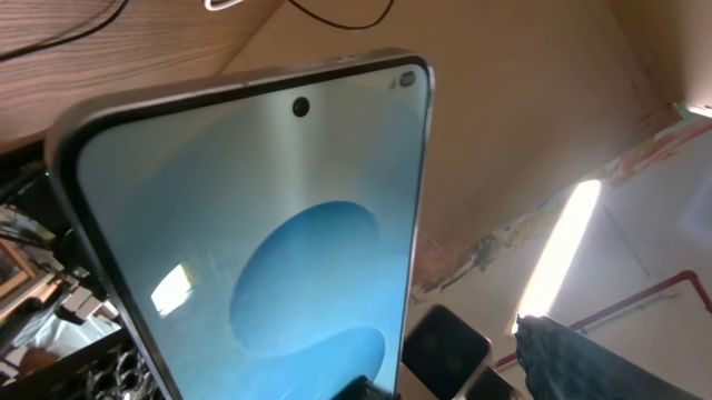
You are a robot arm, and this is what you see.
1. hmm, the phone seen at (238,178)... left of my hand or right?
Left
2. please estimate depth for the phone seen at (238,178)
Approximately 2.5 in
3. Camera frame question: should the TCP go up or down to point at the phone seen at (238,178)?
Up
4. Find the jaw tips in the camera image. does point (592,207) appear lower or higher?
Higher
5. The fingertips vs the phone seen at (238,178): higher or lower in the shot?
Lower
